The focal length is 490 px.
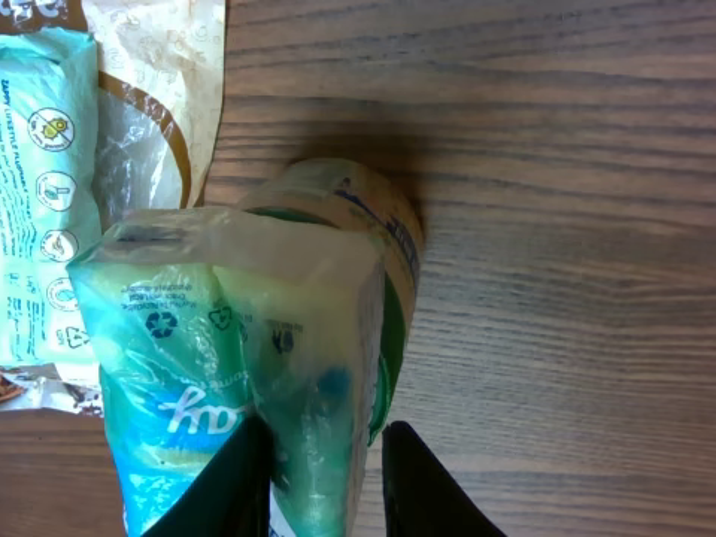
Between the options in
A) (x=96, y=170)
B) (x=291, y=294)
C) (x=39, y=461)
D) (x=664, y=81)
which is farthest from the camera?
(x=39, y=461)

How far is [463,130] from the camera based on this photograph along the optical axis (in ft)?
0.53

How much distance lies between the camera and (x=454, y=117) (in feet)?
0.52

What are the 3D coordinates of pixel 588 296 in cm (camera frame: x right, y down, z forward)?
(8.3, 1.0, 17.7)

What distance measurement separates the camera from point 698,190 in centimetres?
15.4

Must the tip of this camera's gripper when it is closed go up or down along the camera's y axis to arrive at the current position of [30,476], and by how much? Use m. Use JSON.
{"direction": "down", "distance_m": 0.101}

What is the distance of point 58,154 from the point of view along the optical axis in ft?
0.48

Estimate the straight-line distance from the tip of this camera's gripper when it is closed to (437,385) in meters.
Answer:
0.12

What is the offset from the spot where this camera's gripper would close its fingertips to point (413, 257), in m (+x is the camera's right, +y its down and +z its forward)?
(0.021, -0.038, 0.057)

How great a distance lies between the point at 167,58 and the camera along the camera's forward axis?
15.8 centimetres

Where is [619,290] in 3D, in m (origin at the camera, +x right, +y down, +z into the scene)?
(0.092, 0.008, 0.173)

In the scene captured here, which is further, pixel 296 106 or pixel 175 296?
pixel 296 106

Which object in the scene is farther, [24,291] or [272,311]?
[24,291]

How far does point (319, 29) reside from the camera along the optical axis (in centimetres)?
15.6

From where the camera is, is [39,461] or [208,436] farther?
[39,461]

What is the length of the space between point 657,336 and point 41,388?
261 millimetres

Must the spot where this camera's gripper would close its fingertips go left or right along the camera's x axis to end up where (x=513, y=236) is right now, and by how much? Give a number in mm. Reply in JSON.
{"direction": "right", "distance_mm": 59}

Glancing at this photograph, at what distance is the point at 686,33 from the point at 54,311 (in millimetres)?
218

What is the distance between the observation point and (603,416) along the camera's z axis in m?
0.20

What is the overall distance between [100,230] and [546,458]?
20.3 cm

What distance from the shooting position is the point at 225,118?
0.17m

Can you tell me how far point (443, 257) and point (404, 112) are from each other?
0.177 ft

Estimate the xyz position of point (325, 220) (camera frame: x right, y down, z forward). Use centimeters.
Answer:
(-0.8, -1.2, 12.0)

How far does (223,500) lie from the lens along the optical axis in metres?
0.06

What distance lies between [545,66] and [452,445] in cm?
15.8

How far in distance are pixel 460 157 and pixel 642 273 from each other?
2.94 inches

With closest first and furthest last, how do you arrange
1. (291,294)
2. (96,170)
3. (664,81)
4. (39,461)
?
1. (291,294)
2. (664,81)
3. (96,170)
4. (39,461)
